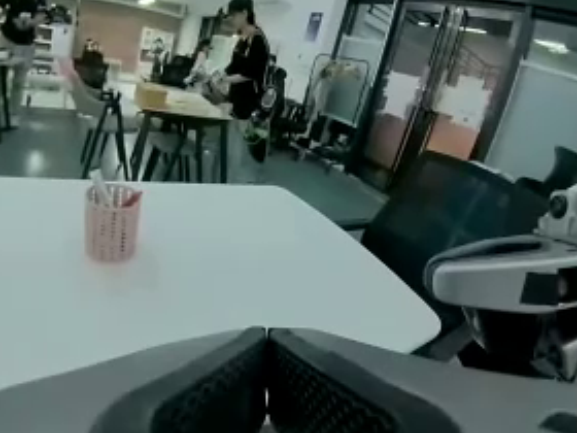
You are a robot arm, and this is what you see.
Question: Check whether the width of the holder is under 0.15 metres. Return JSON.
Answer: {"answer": true}

